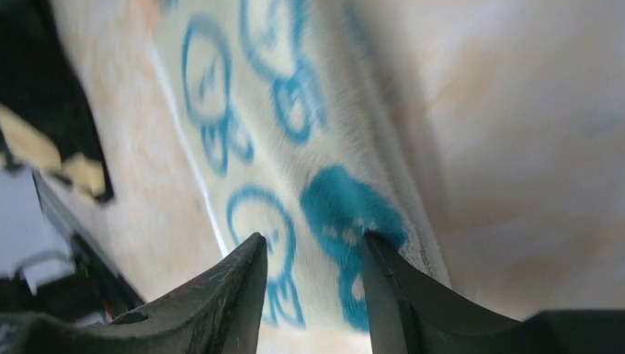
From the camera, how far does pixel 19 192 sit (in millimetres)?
690

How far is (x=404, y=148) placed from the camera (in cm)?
13.4

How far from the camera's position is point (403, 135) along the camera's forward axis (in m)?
0.133

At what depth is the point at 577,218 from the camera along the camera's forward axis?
100 millimetres

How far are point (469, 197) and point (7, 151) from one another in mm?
423

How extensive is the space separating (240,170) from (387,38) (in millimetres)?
94

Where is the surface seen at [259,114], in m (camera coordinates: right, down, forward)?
(-0.022, -0.026, 0.165)

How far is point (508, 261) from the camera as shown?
117mm

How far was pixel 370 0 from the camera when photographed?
0.129 metres

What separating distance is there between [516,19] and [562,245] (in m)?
0.061

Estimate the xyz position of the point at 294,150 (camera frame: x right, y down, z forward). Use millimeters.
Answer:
(-7, -10, 154)

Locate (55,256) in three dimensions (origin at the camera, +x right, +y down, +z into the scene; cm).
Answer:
(-44.4, 13.9, 69.6)

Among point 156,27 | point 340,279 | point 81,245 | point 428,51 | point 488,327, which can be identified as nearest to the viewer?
point 488,327

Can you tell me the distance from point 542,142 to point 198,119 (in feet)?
0.534

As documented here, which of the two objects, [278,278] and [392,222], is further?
[278,278]

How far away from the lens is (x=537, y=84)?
10.0 cm

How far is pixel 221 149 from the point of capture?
7.85 inches

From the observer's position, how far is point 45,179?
2.074 ft

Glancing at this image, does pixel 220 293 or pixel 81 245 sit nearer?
pixel 220 293

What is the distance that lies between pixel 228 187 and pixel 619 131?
0.532ft

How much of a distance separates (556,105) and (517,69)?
0.045ft

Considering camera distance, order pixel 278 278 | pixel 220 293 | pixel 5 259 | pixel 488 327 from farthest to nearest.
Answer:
pixel 5 259 > pixel 278 278 > pixel 220 293 > pixel 488 327

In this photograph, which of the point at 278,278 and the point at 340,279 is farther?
the point at 278,278
